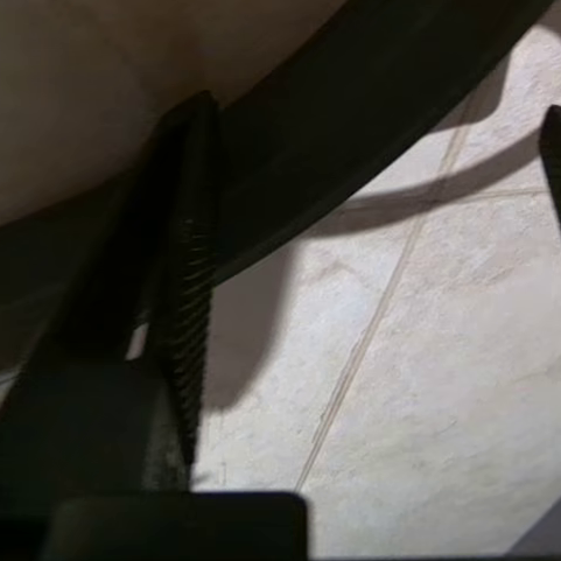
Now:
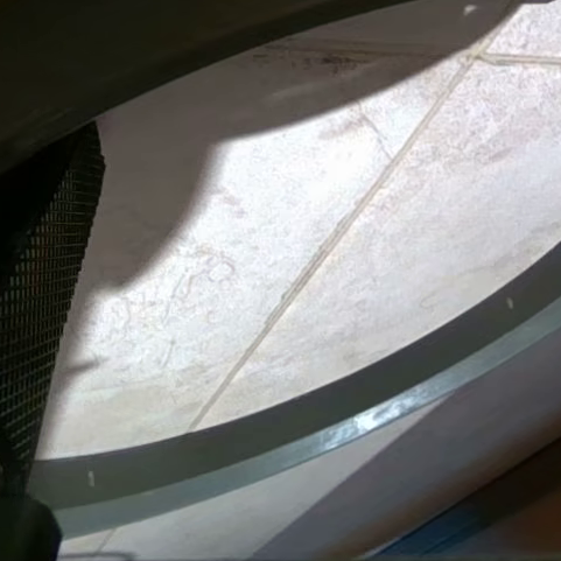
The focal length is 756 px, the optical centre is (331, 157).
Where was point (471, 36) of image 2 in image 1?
[418, 187]
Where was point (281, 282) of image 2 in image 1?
[316, 404]
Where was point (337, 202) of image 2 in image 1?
[344, 332]
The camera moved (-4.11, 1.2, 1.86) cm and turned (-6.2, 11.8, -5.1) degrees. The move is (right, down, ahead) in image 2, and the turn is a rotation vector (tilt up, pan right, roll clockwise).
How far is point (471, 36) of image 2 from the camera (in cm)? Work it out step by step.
Same point in image 1: (418, 187)
Lens distortion: small
Corrected for the turn = (418, 187) rotated by (6.2, -11.8, 5.1) degrees = (262, 106)
Disparity in x = 262 - 471 = -209 px
Pixels from centre = 262 - 331 = -69 px
Depth = (focal length * move right - pixels from centre * move ahead) / disparity = (756 * (-4.11) - (-69) * 1.86) / (-209) = (-3107.16 - (-128.34)) / (-209) = -2978.82 / (-209) = 14.3 cm
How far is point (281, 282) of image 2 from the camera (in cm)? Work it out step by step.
Same point in image 1: (316, 404)
Lens distortion: small
Corrected for the turn = (316, 404) rotated by (6.2, -11.8, 5.1) degrees = (142, 312)
Disparity in x = 142 - 281 = -139 px
Pixels from centre = 142 - 331 = -189 px
Depth = (focal length * move right - pixels from centre * move ahead) / disparity = (756 * (-4.11) - (-189) * 1.86) / (-139) = (-3107.16 - (-351.54)) / (-139) = -2755.62 / (-139) = 19.8 cm
